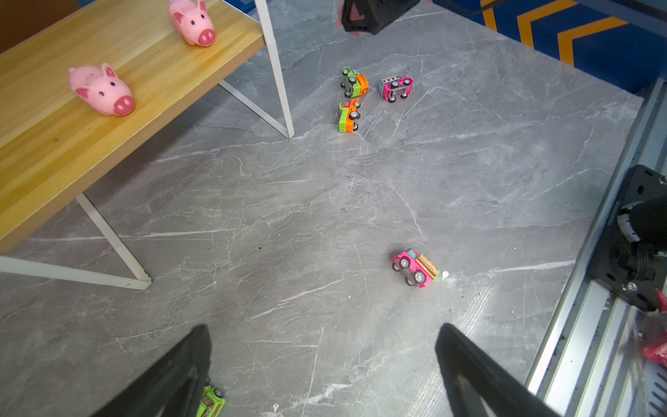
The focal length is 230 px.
1. How far from the camera would you say the green truck located at (x=211, y=402) is (cm)? Round it. Spell it out.
twenty-four centimetres
2. How far from the camera would you say the lone pink truck located at (x=415, y=268) is (cm)? Round it. Spell it out.
twenty-eight centimetres
3. How far from the camera would you say the surface at (x=406, y=258) is (cm)? Round it. Spell it out.
twenty-nine centimetres
